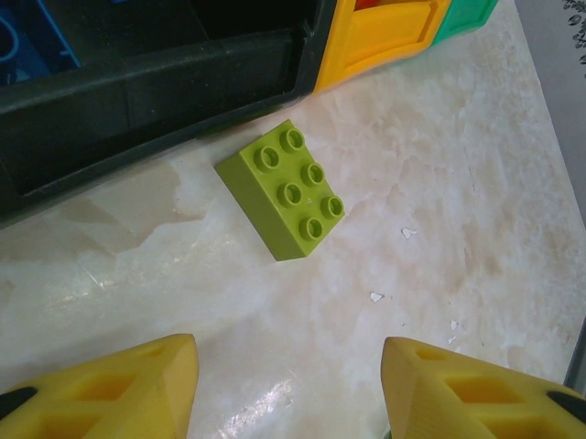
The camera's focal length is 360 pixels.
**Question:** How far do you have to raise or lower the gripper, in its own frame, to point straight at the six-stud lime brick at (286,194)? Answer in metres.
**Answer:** 0.022 metres up.

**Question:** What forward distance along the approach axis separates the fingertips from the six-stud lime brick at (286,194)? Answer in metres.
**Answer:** Approximately 0.057 metres.

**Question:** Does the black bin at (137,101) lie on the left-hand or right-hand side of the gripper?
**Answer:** Left.

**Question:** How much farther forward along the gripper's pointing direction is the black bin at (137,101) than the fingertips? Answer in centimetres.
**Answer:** Approx. 2.2 centimetres.

